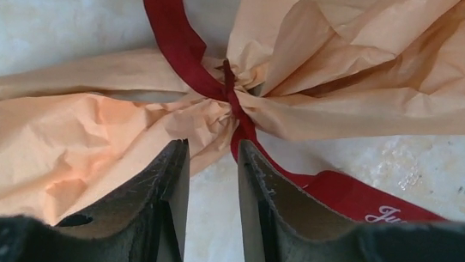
Compared with the fingertips, the red ribbon at (353,198) sits off to the side by 8.2 cm to the right.
Projected onto the approach axis, the distance from the fingertips to the red ribbon at (353,198) comes to 1.5 cm.
